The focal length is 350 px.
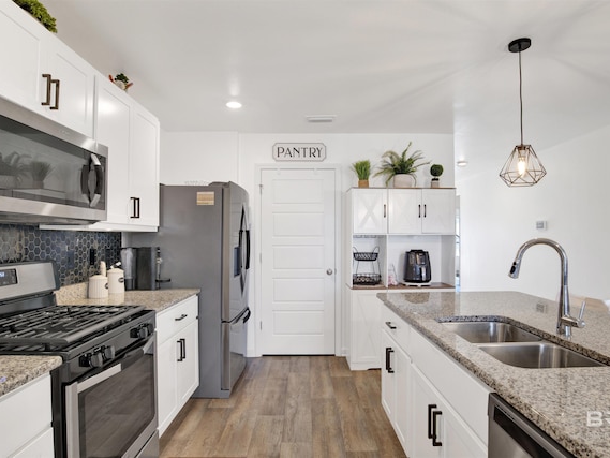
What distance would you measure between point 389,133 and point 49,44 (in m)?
3.13

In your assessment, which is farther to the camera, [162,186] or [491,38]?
[162,186]

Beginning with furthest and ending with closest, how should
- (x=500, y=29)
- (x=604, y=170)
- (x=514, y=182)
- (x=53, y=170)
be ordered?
(x=604, y=170)
(x=514, y=182)
(x=500, y=29)
(x=53, y=170)

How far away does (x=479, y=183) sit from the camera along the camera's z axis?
21.3ft

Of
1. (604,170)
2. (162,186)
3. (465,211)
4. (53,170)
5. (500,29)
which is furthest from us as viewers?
(465,211)

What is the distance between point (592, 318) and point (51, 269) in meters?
2.82

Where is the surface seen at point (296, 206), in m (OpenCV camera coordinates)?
(-0.09, -0.25, 3.93)

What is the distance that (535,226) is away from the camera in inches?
188

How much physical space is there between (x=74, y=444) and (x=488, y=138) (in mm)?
4507

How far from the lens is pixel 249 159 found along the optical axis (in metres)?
3.94

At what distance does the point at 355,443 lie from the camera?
2.22 m

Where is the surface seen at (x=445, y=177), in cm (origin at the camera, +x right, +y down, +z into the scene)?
(160, -58, 393)

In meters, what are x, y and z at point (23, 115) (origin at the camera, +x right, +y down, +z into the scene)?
(-1.07, -0.43, 1.36)

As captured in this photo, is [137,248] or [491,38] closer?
[491,38]

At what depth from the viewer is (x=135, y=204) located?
2.39m

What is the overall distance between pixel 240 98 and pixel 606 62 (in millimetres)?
2613

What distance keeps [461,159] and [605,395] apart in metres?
4.77

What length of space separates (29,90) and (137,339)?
3.91ft

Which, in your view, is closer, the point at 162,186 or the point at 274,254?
the point at 162,186

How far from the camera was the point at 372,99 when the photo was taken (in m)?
2.92

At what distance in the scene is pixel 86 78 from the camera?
1.87m

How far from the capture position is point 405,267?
3748 millimetres

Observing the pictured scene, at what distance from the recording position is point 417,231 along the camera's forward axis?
3578 mm
